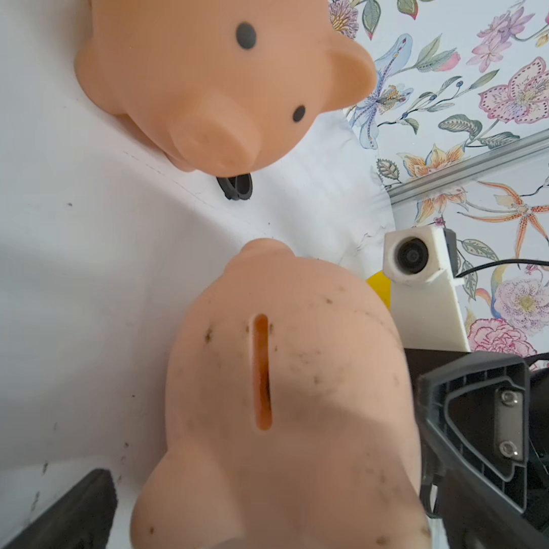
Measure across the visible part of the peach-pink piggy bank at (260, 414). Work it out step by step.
Physical span ≈ 8.2 cm
Edges: (166, 392), (419, 453)
Apparent span = sqrt((419 - 166)^2 + (453 - 392)^2) = 260 px
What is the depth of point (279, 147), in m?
0.15
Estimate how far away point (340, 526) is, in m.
0.09
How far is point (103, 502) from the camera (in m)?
0.09
